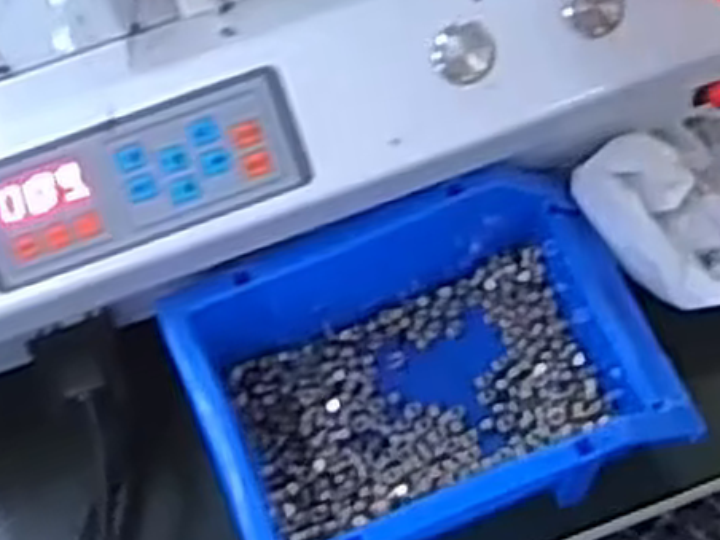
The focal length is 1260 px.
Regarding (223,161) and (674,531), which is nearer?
(223,161)

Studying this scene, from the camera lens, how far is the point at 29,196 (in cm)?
43.2

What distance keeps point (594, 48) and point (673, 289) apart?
0.396 feet

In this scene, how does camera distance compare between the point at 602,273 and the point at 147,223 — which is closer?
the point at 147,223

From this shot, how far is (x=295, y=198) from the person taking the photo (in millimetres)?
448

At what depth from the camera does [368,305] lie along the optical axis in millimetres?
551

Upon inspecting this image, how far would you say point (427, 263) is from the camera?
55.9 centimetres

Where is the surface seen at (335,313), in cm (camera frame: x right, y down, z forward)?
(-1.1, 1.9, 54.8)

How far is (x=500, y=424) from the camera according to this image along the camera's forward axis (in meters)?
0.524

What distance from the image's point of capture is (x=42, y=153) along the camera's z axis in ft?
1.415

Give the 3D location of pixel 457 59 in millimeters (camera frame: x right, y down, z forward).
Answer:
(35, -74, 447)

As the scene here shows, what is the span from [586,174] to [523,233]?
0.131 ft

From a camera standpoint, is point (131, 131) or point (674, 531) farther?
point (674, 531)

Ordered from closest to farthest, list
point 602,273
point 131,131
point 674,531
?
point 131,131 → point 602,273 → point 674,531

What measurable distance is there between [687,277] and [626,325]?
0.035 m

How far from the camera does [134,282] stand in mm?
452

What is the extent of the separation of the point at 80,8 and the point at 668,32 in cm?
20.7

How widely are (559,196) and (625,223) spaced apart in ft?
0.096

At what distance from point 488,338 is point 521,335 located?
0.048 ft

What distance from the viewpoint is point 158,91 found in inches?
17.00

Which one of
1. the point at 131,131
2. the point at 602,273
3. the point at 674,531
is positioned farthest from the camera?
the point at 674,531

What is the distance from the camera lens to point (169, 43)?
17.14 inches

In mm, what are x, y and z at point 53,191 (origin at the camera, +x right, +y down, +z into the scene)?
(-104, -26, 434)
